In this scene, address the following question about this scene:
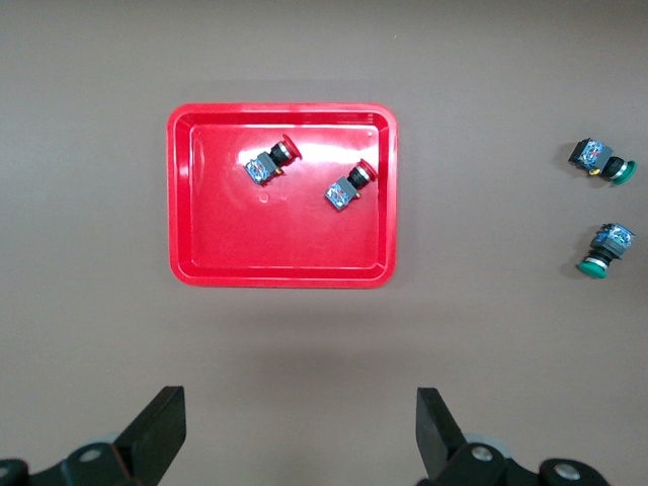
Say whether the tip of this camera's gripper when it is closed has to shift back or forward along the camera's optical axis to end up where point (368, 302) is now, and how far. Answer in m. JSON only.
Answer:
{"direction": "forward", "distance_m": 0.440}

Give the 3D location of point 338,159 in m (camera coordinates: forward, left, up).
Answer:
(0.584, -0.017, 0.131)

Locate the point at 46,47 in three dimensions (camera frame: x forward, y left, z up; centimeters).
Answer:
(58.1, 41.9, 29.9)

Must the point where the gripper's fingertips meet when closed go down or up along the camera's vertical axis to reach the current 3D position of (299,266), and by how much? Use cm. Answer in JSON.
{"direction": "up", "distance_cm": 3.3}

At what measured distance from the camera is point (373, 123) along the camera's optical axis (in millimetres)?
573

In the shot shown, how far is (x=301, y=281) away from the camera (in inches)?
22.64

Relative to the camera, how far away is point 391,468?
2.055 ft

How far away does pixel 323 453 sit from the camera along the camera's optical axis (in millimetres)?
626

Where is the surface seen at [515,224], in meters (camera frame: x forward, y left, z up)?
(0.589, -0.285, 0.035)

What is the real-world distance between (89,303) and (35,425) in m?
0.226

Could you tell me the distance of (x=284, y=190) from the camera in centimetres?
59.0

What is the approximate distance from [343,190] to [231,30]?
0.290 metres

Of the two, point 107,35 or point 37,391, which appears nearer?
point 107,35

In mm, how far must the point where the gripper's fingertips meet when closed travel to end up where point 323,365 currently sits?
466

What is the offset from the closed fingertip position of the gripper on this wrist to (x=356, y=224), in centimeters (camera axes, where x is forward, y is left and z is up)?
(42.8, -5.5, 9.7)

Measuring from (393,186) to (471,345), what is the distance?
0.904 ft

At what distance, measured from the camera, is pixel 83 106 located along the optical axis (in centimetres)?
58.7

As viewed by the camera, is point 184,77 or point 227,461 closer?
point 184,77

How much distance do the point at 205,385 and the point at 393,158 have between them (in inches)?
17.87

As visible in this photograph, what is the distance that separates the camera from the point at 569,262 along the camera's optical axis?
593 mm

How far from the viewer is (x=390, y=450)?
62.4 centimetres

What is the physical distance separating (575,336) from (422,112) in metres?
0.416

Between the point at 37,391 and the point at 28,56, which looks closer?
the point at 28,56

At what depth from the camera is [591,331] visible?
1.972 feet

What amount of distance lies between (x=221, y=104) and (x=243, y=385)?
0.426m
